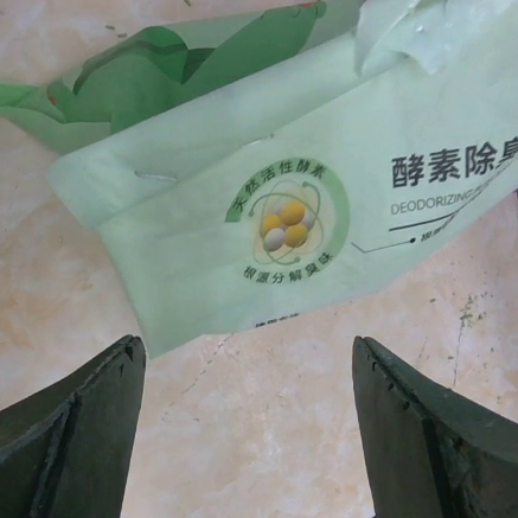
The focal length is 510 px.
How much more forward travel do the fingers need to be level with the light green bag near (272,196) in m? Roughly is fine.
Answer: 0.05
